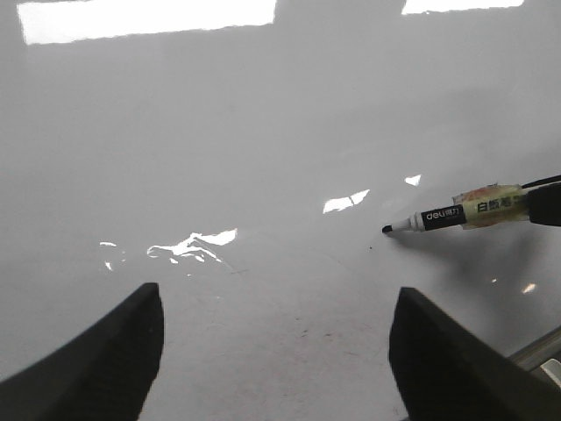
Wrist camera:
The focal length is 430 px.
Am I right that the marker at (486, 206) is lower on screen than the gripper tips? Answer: No.
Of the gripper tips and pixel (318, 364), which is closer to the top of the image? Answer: The gripper tips are closer to the top edge than pixel (318, 364).
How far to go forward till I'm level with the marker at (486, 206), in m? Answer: The marker at (486, 206): 0.16 metres.
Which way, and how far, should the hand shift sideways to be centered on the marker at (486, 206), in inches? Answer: My estimate is 5 inches right.
